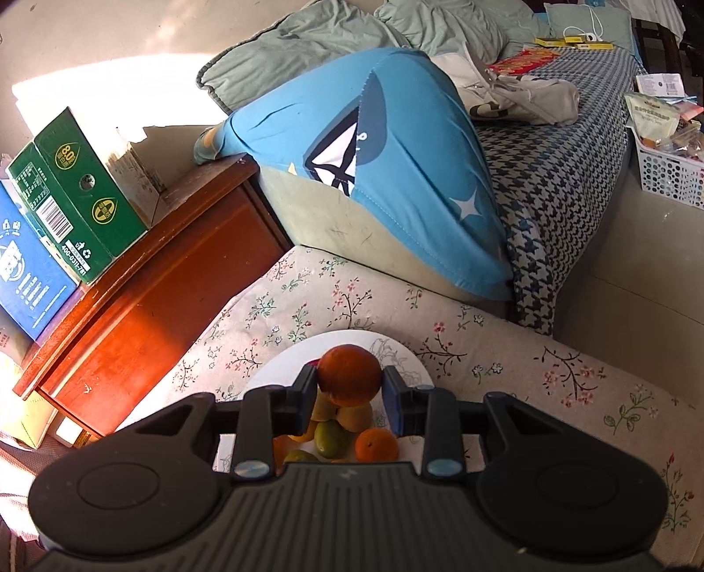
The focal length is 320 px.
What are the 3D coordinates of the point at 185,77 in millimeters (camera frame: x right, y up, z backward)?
(-398, 537, -599)

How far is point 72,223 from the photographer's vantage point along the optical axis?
0.914 feet

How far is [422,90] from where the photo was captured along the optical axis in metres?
0.178

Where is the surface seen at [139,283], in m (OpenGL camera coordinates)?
(-0.272, 0.017, -0.369)

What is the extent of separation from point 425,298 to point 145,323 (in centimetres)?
36.5

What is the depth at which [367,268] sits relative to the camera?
1.197ft

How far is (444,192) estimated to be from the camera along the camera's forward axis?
216 millimetres

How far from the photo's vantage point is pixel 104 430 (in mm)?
378

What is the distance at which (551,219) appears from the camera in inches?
13.41

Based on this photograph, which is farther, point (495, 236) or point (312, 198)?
point (312, 198)

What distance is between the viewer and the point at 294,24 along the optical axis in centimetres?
59.6

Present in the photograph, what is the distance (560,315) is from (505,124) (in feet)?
1.270

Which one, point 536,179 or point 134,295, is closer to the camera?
point 536,179

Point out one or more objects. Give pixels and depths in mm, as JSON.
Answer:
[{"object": "floral cloth", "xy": [505, 365], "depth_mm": 220}]

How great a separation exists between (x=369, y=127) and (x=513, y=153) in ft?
0.789

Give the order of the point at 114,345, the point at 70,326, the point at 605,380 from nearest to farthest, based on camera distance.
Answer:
the point at 605,380 < the point at 70,326 < the point at 114,345

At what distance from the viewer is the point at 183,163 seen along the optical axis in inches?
26.48

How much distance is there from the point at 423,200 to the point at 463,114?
0.232ft
